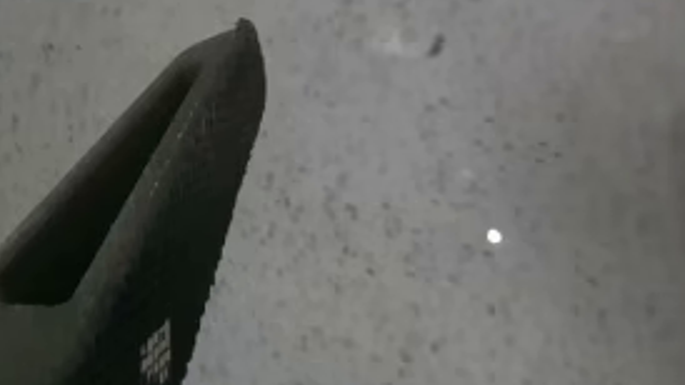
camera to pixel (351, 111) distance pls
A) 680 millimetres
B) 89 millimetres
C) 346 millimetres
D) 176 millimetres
C
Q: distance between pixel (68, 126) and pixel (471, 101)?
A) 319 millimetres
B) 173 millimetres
B
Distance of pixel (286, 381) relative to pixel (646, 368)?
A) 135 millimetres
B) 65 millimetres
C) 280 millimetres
A
